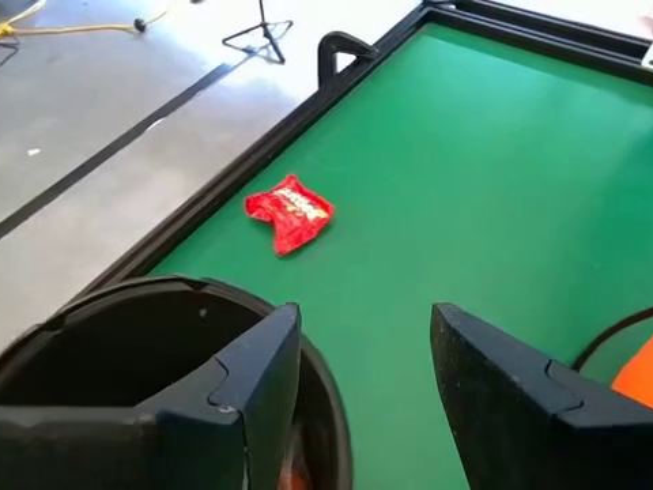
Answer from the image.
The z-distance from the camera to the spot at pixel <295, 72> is 2.092 m.
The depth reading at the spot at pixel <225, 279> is 0.385 m.
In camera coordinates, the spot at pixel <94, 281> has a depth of 0.372 m.
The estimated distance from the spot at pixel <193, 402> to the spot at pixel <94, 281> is 0.362 m.
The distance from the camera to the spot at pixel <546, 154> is 0.471 m.
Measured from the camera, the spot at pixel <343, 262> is 0.393 m away.
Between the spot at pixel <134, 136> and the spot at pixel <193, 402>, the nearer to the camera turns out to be the spot at pixel <193, 402>.
